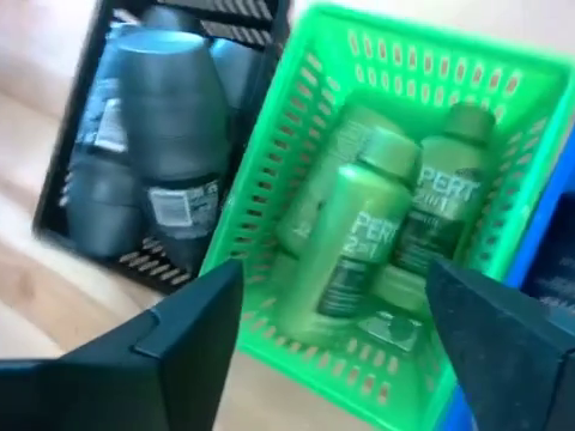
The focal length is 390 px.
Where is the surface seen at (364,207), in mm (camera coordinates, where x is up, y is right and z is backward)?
(3, 32, -160)

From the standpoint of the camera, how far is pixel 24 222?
0.314 metres

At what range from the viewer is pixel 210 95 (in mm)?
159

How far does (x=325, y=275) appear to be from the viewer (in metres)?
0.166

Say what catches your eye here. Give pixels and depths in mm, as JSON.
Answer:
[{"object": "green bin", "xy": [284, 216], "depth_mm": 205}]

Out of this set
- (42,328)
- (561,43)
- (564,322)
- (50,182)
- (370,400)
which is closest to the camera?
(564,322)

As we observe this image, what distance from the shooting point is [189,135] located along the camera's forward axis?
16.0cm

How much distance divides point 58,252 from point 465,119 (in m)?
0.289

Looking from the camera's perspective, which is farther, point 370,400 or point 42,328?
point 42,328

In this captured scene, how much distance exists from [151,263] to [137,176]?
54mm

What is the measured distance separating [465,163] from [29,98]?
33.2 centimetres

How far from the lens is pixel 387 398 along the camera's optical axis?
0.157 meters

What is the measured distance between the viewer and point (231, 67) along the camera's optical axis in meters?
0.188

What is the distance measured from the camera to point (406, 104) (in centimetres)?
19.6

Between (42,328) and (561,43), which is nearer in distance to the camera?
(561,43)

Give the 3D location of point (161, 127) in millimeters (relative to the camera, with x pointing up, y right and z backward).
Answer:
(35, -50, -157)

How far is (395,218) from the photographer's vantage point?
166 millimetres

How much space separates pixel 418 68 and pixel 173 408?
16.2cm
